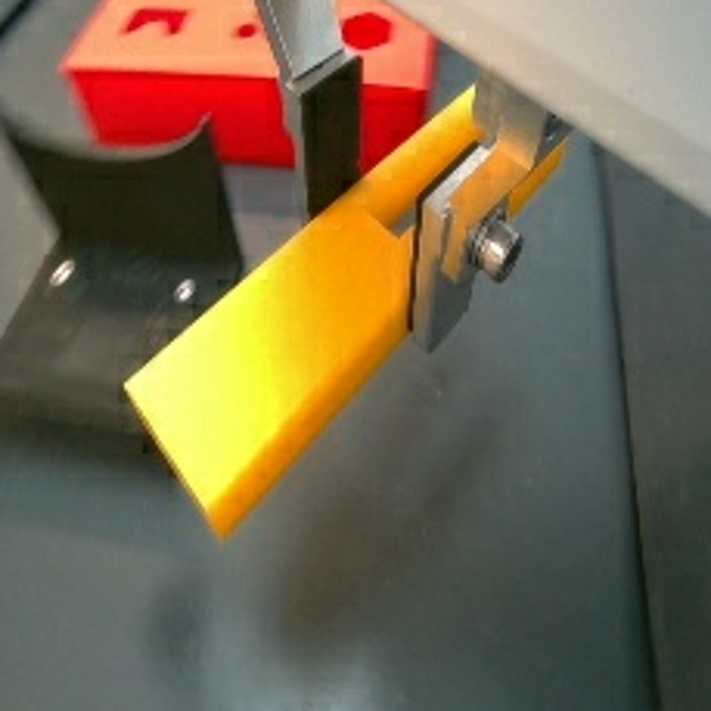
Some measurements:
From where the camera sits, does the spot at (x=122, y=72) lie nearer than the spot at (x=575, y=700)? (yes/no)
no
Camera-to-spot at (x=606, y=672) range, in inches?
7.2 in
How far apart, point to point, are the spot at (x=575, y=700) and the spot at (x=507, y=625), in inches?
1.2 in
